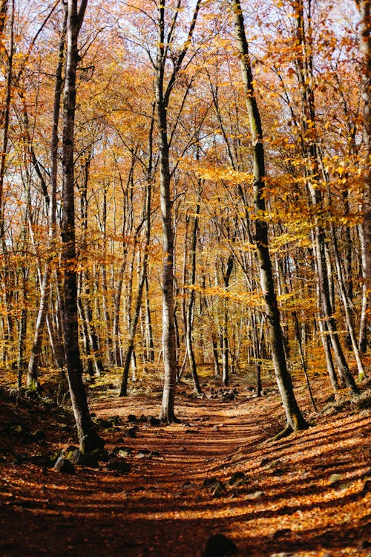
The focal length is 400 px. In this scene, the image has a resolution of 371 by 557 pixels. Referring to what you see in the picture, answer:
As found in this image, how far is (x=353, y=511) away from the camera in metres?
4.18

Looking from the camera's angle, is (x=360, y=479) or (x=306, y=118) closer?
(x=360, y=479)

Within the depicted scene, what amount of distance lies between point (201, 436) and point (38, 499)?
23.1 ft

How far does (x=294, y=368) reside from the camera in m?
21.3

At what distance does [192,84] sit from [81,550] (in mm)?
16752

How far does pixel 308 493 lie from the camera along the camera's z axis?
16.9ft

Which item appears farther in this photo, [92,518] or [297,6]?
[297,6]

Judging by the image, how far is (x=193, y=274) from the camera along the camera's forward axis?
861 inches

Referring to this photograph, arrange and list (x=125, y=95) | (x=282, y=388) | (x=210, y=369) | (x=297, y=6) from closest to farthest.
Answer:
(x=297, y=6) → (x=282, y=388) → (x=125, y=95) → (x=210, y=369)

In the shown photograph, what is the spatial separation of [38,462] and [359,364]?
9.35 metres

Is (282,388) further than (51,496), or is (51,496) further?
(282,388)

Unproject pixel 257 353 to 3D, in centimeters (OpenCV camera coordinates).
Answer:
(353, 368, 1972)

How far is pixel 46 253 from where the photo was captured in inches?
416

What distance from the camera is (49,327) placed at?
2125cm

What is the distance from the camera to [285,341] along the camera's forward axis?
76.0 ft

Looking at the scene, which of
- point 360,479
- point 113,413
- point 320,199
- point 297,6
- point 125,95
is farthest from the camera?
point 125,95

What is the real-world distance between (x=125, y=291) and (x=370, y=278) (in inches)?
950

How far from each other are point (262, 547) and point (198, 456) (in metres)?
6.00

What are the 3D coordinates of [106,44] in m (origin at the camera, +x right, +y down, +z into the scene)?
(-3.42, -10.09, 17.28)

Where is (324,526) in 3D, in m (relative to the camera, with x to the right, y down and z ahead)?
(1.41, 2.51, 4.05)

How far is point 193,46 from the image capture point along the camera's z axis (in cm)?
1358

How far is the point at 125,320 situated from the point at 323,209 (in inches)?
943

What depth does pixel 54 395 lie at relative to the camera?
16781mm
